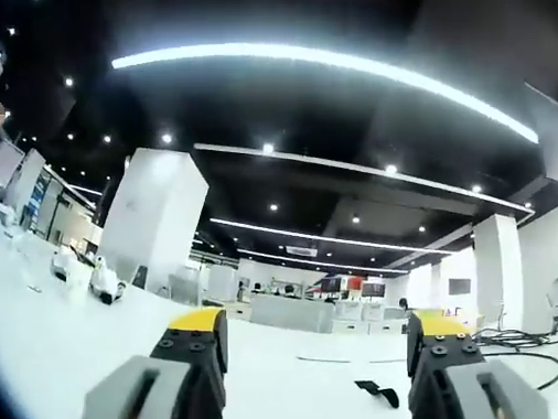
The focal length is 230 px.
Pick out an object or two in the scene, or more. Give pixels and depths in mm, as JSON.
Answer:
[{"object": "short black Velcro strap", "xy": [385, 393], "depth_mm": 234}, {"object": "smooth white desk", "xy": [272, 373], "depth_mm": 341}, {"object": "square column", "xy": [152, 216], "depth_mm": 2709}]

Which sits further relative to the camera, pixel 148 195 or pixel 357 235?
pixel 357 235

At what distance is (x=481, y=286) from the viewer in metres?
2.871

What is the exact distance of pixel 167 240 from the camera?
2.849 metres

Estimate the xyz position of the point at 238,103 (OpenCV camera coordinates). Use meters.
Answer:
(-0.521, -1.272, 2.583)

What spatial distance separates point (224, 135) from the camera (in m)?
3.129

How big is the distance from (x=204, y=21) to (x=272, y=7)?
2.292 feet

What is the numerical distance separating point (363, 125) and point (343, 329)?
233.3 centimetres

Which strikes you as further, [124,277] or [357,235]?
[357,235]

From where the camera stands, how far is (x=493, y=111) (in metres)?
1.292

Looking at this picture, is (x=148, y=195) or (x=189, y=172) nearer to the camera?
(x=148, y=195)

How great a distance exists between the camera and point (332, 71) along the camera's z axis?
1.957 metres

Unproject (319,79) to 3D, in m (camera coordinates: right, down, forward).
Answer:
(0.376, -1.328, 2.093)

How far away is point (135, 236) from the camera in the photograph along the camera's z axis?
102.17 inches

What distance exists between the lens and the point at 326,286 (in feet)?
15.959

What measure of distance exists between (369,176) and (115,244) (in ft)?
12.322

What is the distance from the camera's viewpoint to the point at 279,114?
2630mm

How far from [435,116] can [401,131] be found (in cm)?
47.1
